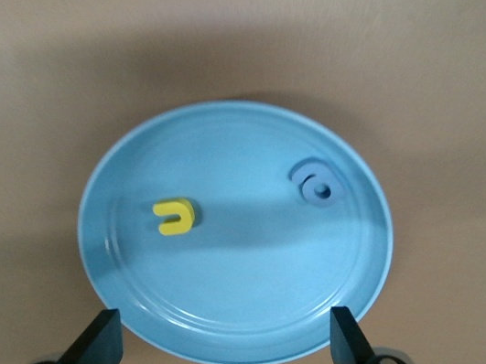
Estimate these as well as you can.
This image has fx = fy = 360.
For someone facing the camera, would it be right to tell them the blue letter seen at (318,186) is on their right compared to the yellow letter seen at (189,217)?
no
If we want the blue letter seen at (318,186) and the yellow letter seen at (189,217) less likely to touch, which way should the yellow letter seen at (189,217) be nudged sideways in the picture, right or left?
left
